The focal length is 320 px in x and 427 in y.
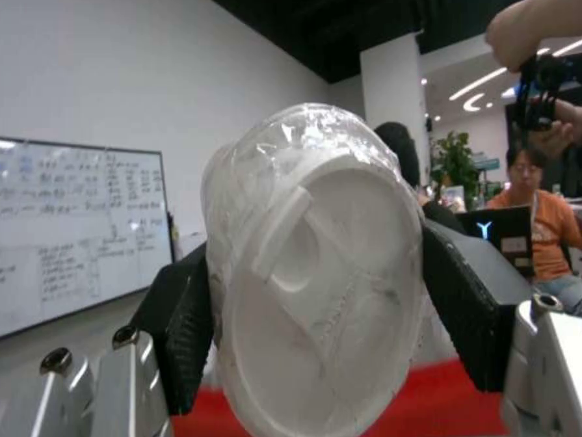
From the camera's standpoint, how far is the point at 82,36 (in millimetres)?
2424

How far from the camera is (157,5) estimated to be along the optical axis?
3.080 m

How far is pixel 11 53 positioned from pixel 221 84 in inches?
82.12

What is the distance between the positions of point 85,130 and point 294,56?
3940 millimetres

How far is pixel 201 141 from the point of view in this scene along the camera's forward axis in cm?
347.4

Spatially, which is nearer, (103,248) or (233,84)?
(103,248)

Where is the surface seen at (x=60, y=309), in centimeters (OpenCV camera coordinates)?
(-152.0, 45.2, 207.4)

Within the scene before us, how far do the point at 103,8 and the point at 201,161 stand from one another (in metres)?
1.304

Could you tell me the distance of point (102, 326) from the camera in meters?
2.491

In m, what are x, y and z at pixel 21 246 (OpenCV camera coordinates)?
(-1.630, 0.125, 1.896)

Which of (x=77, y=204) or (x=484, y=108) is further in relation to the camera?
(x=484, y=108)

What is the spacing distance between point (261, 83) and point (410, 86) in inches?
105.19

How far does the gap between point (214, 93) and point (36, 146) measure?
1995 millimetres

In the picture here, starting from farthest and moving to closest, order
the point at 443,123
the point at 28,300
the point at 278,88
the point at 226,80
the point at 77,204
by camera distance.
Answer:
1. the point at 443,123
2. the point at 278,88
3. the point at 226,80
4. the point at 77,204
5. the point at 28,300

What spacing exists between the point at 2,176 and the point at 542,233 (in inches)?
123.00

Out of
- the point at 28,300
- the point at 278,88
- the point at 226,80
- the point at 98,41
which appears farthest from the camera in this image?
the point at 278,88

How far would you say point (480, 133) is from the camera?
5.751 m

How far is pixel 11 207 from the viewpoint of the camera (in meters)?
1.869

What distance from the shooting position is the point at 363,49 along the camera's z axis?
19.327ft

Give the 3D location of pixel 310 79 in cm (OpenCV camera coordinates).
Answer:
(37.8, -203.2, 615.6)

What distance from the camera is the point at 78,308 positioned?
2.168 metres

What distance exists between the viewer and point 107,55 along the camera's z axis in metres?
2.595

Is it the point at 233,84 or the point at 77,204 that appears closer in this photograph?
the point at 77,204
